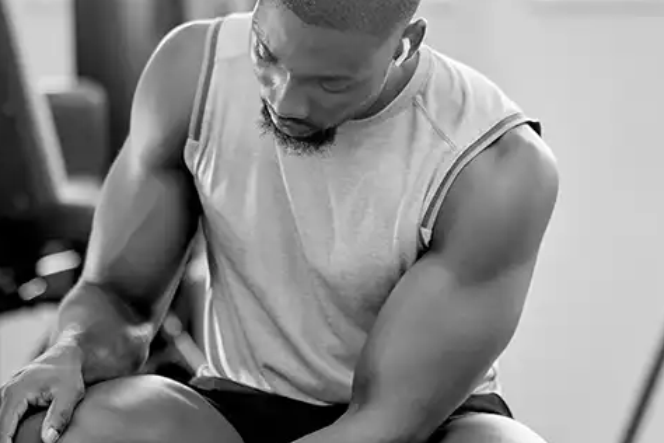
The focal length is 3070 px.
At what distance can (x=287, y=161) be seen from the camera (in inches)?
114

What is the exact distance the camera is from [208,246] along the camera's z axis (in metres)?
3.04

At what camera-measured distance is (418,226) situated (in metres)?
2.82

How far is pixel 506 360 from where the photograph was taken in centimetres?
687

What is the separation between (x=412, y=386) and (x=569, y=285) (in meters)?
4.10

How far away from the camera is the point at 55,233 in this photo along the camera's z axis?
540cm

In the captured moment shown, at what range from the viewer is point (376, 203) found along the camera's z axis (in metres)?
2.85

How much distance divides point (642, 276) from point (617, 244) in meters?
0.09

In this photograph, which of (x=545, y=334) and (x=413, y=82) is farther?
(x=545, y=334)

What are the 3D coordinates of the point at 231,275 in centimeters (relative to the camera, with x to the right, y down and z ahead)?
(-10, 5, 300)

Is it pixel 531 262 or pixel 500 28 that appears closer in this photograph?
pixel 531 262

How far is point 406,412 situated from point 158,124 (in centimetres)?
45

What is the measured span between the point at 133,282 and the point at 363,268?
25cm

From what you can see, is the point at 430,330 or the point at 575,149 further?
the point at 575,149

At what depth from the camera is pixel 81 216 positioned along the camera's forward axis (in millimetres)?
5435

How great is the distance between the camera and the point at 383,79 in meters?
2.73

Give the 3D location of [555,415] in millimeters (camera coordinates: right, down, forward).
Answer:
(497, 432, 6824)

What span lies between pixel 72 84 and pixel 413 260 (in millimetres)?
3870

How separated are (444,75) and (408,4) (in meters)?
0.29

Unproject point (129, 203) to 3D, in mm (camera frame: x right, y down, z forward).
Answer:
(-195, -17, 2962)

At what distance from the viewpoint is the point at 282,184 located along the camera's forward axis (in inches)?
115
